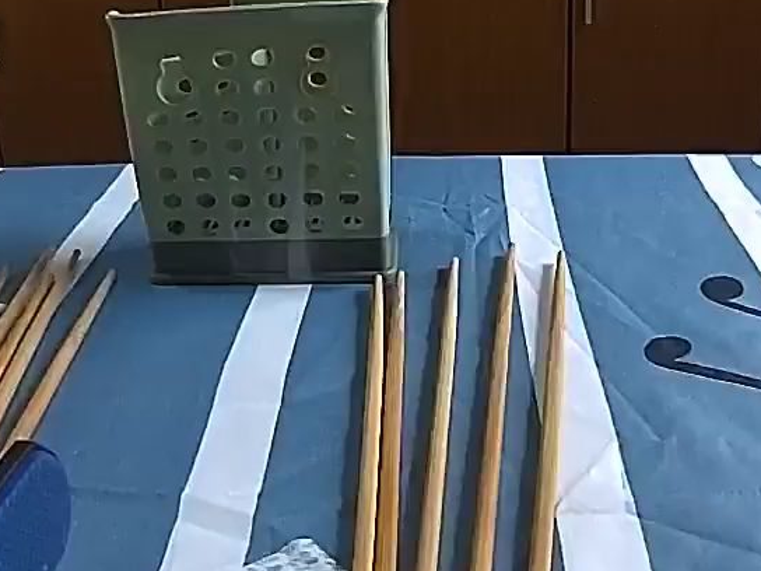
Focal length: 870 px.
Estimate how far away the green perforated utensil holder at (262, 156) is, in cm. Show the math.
Real size ≈ 12.9 cm
Edges: (129, 144), (389, 125)
Apparent size = √((389 − 129)² + (144 − 125)²) = 261 px
Distance = focal length × real size / apparent size = 870 × 12.9 / 261 = 43.0 cm
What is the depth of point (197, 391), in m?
0.35
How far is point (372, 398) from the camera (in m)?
0.34
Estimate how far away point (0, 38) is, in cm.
151.1
